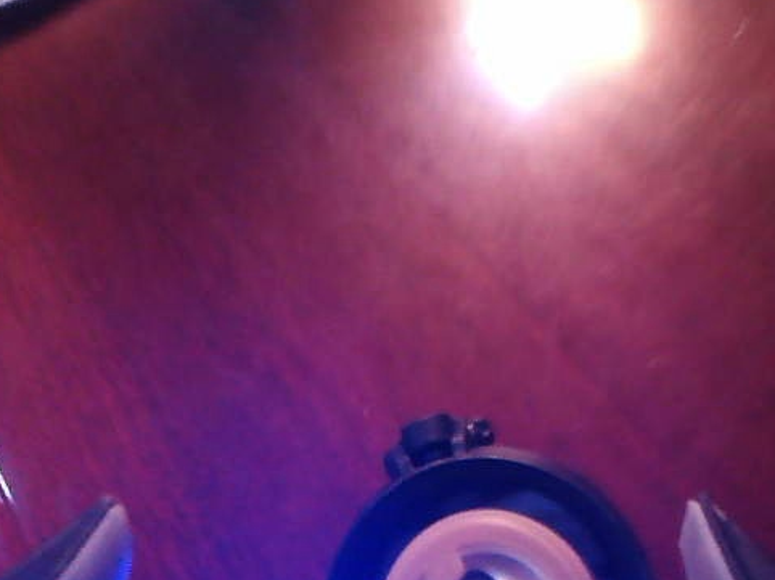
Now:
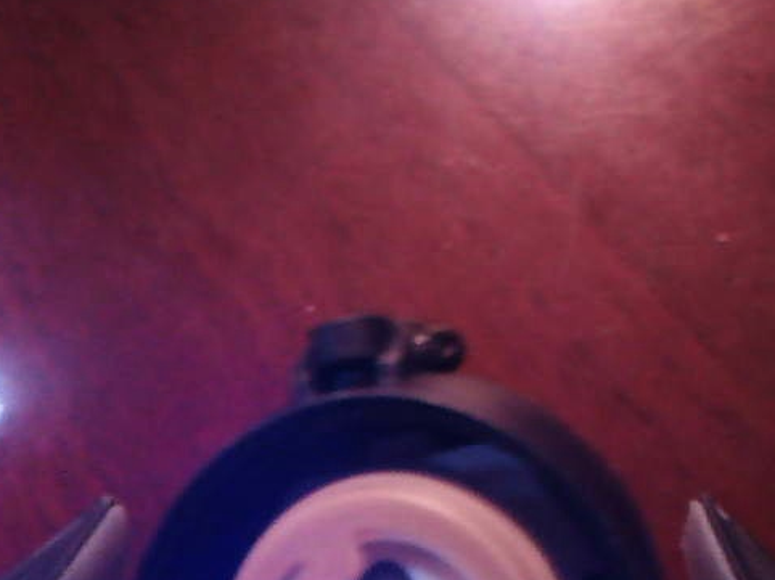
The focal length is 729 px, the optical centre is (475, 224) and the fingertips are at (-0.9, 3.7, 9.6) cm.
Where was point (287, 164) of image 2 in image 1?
[348, 307]
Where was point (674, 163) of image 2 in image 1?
[619, 310]
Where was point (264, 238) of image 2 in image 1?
[332, 360]
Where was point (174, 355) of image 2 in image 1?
[267, 447]
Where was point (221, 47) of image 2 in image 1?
[300, 223]
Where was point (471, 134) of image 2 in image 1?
[479, 287]
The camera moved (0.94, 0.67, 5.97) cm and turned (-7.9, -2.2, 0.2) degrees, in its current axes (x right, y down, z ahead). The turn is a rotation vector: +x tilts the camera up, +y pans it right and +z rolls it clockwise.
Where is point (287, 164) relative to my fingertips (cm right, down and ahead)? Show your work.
Match in image 1: (348, 307)
Lens distortion: small
With the camera's turn undone = (348, 307) rotated by (7.9, 2.2, -0.2) degrees = (378, 206)
Shift in x = 378 − 287 = 91 px
Pixels from centre = 378 − 475 = -97 px
Depth = (focal length × move right − pixels from centre × move ahead) ÷ shift = (729 × 0.94 − (-97) × 5.97) ÷ 91 = (685.26 − (-579.09)) ÷ 91 = 1264.35 ÷ 91 = 13.9 cm
Right of the camera = (x − centre x) × depth ÷ focal length = (287 − 475) × 13.9 ÷ 729 = -3.6 cm
Down from the camera = (y − centre y) × depth ÷ focal length = (164 − 224) × 13.9 ÷ 729 = -1.1 cm
From the fingertips = (right, down, depth) − fingertips = (-3.6, -1.1, 13.9) − (-0.9, 3.7, 9.6) = (-2.7, -4.8, 4.3) cm
Between the fingers? no
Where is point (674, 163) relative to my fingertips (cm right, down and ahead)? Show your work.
Match in image 1: (619, 310)
Lens distortion: small
With the camera's turn undone = (619, 310) rotated by (7.9, 2.2, -0.2) degrees = (647, 209)
Shift in y = 209 − 163 = 46 px
Pixels from centre = 209 − 224 = -15 px
Depth = (focal length × move down − pixels from centre × move ahead) ÷ shift = (729 × 0.67 − (-15) × 5.97) ÷ 46 = (488.43 − (-89.55)) ÷ 46 = 577.98 ÷ 46 = 12.6 cm
Right of the camera = (x − centre x) × depth ÷ focal length = (674 − 475) × 12.6 ÷ 729 = 3.4 cm
Down from the camera = (y − centre y) × depth ÷ focal length = (163 − 224) × 12.6 ÷ 729 = -1.1 cm
From the fingertips = (right, down, depth) − fingertips = (3.4, -1.1, 12.6) − (-0.9, 3.7, 9.6) = (4.3, -4.8, 3.0) cm
Between the fingers? no
